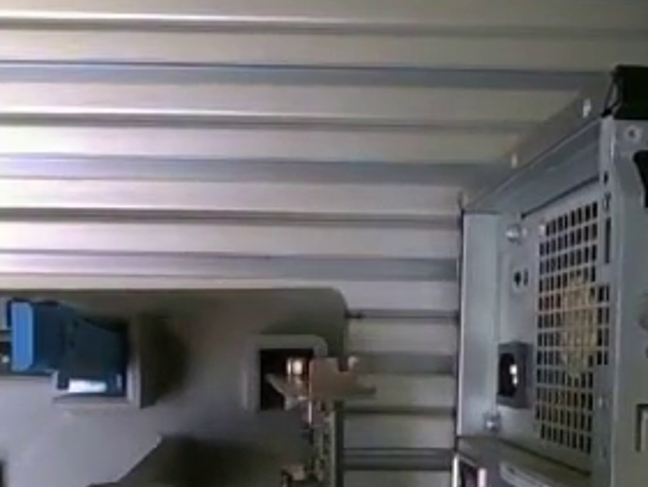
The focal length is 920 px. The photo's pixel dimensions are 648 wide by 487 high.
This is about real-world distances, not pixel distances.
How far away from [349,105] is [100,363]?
15.9 centimetres

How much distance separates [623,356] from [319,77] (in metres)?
0.21

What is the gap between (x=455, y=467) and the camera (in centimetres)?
36.5

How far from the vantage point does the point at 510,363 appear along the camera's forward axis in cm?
34.1

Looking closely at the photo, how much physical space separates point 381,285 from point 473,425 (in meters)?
0.07

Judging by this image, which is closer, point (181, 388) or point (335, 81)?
point (181, 388)

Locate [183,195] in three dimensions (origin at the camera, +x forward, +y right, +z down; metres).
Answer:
(0.381, -0.059, -0.019)

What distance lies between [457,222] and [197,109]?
0.385ft

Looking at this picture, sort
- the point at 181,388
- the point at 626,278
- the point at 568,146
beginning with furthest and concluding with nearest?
1. the point at 181,388
2. the point at 568,146
3. the point at 626,278

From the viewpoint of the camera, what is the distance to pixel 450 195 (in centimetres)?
38.7

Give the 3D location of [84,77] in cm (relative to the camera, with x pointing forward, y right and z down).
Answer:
(38.4, -10.0, -6.8)

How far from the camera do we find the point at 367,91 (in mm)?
390

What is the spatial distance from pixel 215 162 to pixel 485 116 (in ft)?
0.37

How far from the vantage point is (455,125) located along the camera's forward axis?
39.1 cm

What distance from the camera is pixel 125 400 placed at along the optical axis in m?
0.33

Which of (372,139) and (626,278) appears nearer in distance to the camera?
(626,278)

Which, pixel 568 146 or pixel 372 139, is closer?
pixel 568 146

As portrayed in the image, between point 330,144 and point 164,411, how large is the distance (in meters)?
0.13

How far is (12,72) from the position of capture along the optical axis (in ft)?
1.25

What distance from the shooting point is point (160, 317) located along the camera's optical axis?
368mm

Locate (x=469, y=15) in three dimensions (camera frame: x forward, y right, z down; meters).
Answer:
(0.396, 0.059, -0.093)

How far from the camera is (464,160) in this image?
1.276 feet

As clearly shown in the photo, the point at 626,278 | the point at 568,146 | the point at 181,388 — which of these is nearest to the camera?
the point at 626,278
